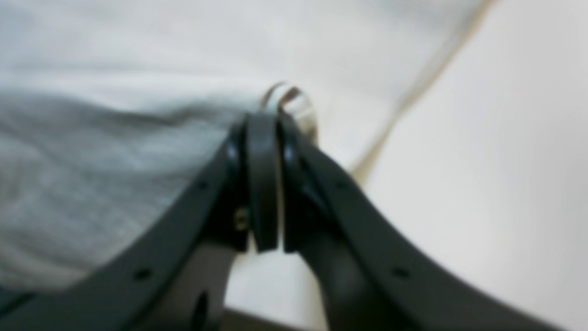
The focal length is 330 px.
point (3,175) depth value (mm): 150
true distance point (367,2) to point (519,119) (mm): 96
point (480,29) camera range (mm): 165
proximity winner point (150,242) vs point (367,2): point (150,242)
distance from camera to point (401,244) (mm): 68
